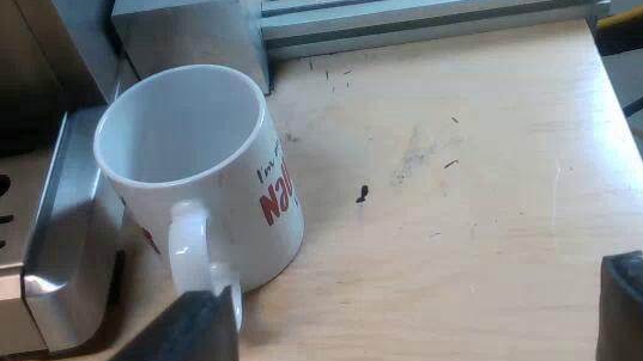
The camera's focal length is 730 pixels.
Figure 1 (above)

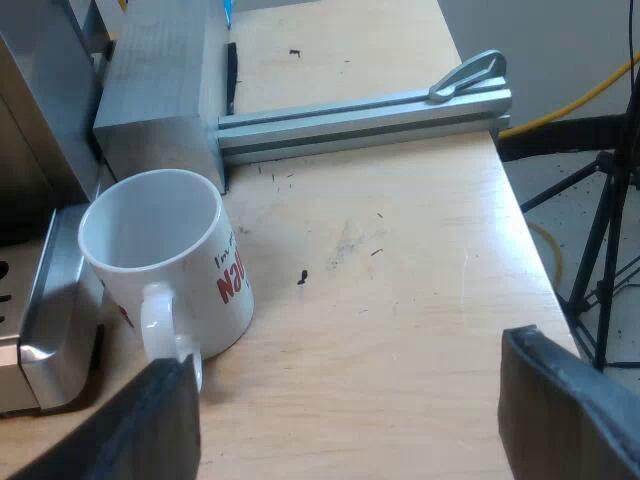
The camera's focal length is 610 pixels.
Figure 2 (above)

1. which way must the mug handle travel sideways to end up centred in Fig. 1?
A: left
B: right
B
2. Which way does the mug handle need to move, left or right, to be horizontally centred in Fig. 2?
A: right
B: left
A
